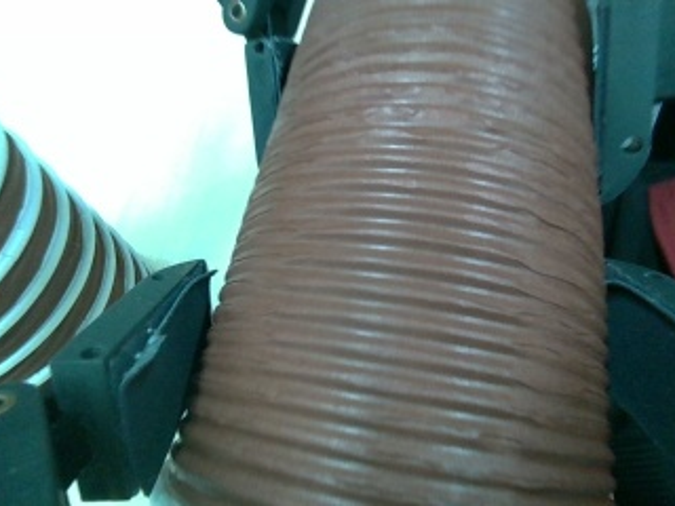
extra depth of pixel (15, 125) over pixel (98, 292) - 116mm
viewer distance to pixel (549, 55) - 72mm
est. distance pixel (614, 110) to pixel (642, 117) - 5mm
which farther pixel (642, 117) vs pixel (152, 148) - pixel (152, 148)
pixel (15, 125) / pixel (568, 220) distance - 319mm
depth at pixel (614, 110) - 79mm
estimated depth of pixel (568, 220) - 62mm
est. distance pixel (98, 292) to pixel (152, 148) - 120mm
